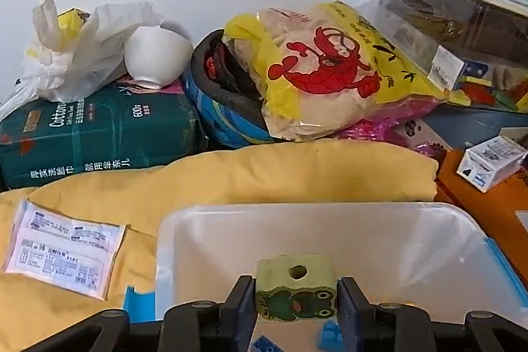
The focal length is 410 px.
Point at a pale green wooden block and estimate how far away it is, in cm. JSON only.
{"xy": [295, 288], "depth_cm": 13.4}
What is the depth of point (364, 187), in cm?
49.9
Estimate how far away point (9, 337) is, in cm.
29.8
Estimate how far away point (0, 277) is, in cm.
33.3
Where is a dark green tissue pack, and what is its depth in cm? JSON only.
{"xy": [93, 139], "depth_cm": 45.4}
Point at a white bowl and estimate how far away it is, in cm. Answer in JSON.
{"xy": [156, 57], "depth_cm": 50.0}
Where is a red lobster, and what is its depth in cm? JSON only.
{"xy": [335, 68], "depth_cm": 47.2}
